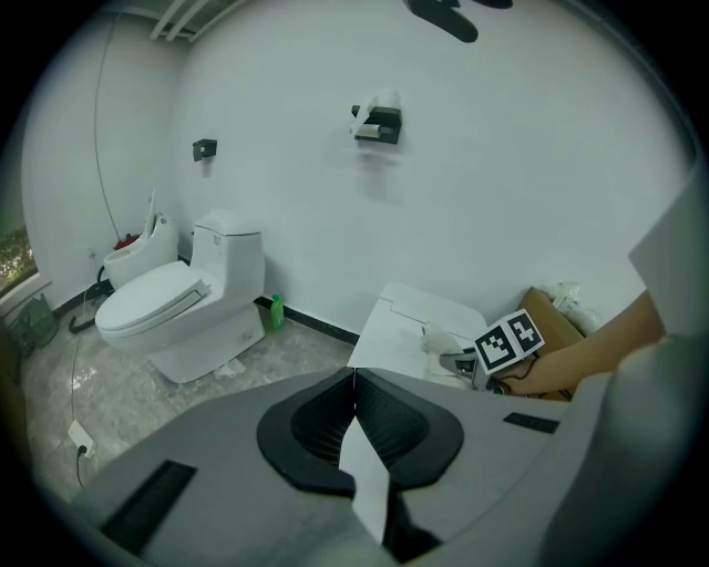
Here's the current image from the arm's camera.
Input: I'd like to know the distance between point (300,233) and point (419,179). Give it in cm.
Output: 58.8 cm
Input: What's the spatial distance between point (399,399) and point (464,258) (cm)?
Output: 71.2 cm
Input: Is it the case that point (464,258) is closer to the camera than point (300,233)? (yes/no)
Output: Yes
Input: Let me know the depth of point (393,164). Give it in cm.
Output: 56.1 cm
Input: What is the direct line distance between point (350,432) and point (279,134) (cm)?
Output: 110.7 cm
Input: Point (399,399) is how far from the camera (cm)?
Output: 6.7 cm
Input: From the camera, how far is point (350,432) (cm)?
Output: 20.6 cm
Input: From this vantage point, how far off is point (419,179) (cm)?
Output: 55.8 cm
